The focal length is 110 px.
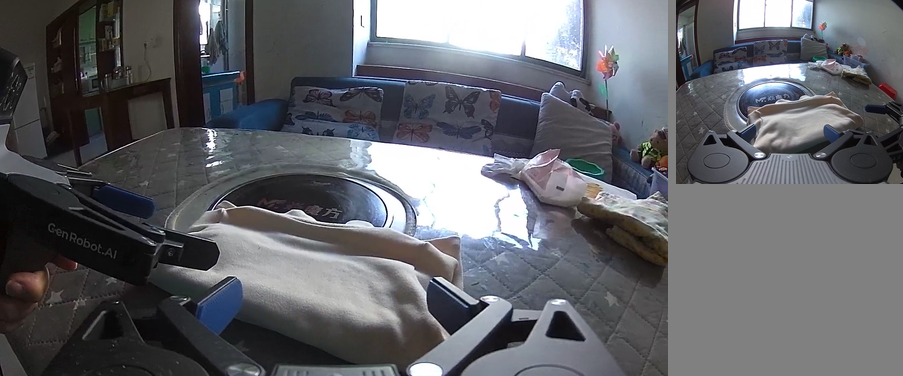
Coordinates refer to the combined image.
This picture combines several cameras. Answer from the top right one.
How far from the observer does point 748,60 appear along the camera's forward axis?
166.7 centimetres

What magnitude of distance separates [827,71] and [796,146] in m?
0.50

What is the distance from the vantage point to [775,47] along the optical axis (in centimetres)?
166.2

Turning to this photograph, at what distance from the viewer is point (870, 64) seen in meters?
1.30

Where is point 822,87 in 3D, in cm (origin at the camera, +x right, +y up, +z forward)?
(13.1, 4.9, 40.9)

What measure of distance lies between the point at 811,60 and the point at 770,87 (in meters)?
1.68

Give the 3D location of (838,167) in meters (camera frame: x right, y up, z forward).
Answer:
(0.026, -0.036, 0.043)

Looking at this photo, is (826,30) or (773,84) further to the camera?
(826,30)

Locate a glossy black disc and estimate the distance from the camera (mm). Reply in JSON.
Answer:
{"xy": [772, 97], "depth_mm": 346}

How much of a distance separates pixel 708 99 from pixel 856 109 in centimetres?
53.4

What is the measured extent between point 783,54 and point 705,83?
5.072 ft

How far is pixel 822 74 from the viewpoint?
53.7 cm

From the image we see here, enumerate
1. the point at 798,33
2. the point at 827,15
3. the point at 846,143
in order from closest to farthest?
the point at 846,143 < the point at 827,15 < the point at 798,33

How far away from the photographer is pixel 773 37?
6.630ft

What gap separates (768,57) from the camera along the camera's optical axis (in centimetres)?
166.1

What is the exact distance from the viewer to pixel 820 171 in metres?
0.04

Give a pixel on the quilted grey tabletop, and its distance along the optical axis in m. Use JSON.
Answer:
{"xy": [704, 96], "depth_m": 0.324}

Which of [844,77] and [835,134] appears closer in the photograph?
[835,134]

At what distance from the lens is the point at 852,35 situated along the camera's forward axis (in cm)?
144.5
